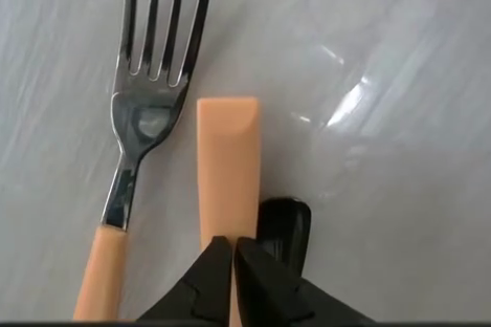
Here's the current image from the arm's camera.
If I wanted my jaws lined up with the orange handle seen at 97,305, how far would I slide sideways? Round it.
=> Close to 4 cm left.
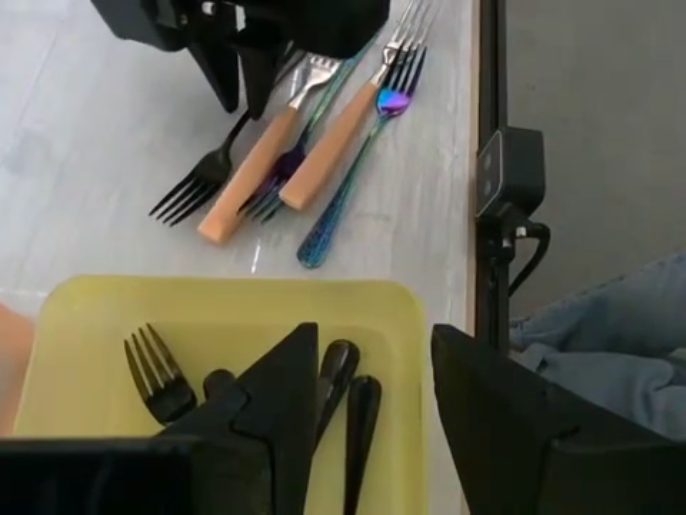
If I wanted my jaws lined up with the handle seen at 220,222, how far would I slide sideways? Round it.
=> Close to 8 cm left.
